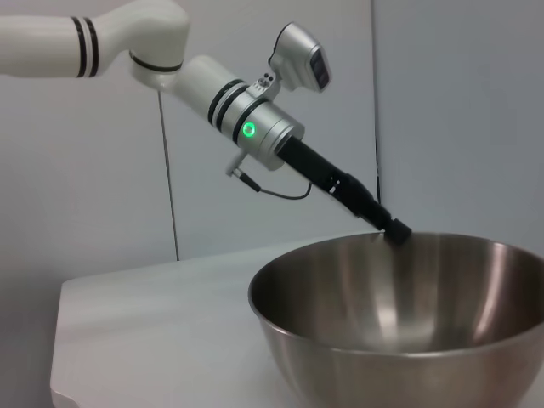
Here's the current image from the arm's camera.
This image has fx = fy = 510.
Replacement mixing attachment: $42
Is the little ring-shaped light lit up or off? The ring light is lit up and glowing green.
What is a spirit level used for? A spirit level is used to check whether a surface is perfectly horizontal or vertical.
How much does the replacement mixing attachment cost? The replacement mixing attachment costs $42.
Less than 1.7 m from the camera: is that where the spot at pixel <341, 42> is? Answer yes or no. yes
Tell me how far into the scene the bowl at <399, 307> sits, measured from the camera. 0.481 m
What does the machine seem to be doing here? Reaching a black tool over a bowl
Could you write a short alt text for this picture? A white robot arm holds a black rod-like tool over a shiny metal bowl on a white surface.
